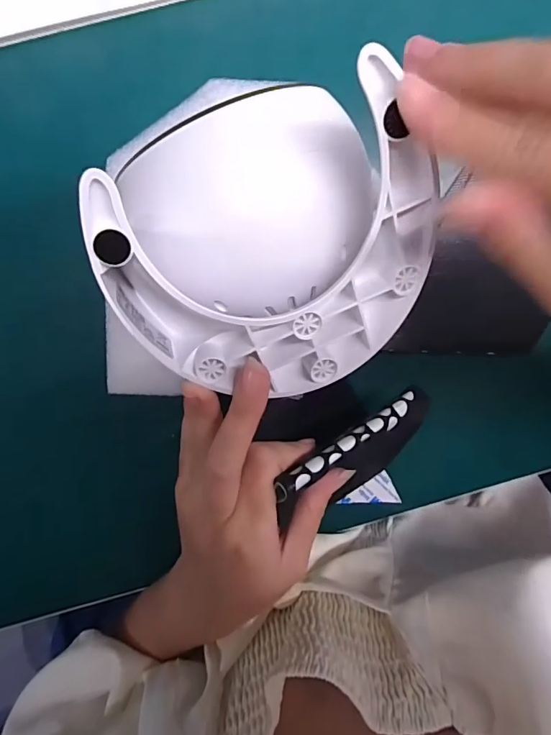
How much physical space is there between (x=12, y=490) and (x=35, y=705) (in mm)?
139

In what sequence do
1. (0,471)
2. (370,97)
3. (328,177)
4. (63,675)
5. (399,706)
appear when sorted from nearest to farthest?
(370,97) < (328,177) < (399,706) < (63,675) < (0,471)

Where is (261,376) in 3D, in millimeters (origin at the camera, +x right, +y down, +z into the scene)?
(-5, 3, 168)

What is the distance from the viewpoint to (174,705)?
0.24 meters

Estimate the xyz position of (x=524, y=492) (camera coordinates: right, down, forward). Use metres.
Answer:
(0.188, 0.094, 0.337)

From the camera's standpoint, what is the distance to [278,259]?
0.18 m

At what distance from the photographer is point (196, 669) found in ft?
0.86

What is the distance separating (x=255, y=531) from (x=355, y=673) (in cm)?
9.7

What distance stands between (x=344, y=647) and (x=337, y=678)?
2.8 centimetres

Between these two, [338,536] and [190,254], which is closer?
[190,254]

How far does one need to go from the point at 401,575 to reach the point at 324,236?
0.20 meters

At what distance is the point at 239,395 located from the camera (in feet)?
0.56

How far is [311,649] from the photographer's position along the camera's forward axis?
0.721 ft

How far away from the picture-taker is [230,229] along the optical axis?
0.17m

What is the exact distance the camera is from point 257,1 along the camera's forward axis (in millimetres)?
264

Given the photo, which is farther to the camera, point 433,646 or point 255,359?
point 433,646

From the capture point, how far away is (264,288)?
183 millimetres

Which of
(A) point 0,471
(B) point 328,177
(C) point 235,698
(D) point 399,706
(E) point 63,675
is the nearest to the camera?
(B) point 328,177

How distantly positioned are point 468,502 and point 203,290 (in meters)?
0.27

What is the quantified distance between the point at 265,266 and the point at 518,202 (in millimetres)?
92

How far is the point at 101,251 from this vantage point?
13.6cm

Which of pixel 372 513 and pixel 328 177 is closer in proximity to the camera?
pixel 328 177

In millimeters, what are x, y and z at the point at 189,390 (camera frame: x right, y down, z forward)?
(-33, 9, 169)
